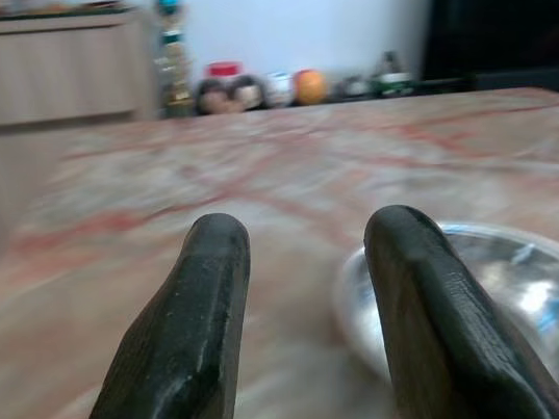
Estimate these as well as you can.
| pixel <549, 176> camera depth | 47 centimetres |
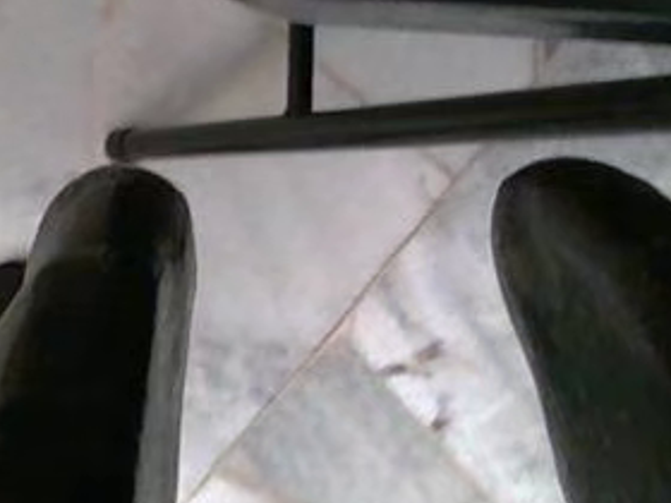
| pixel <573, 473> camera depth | 9 centimetres |
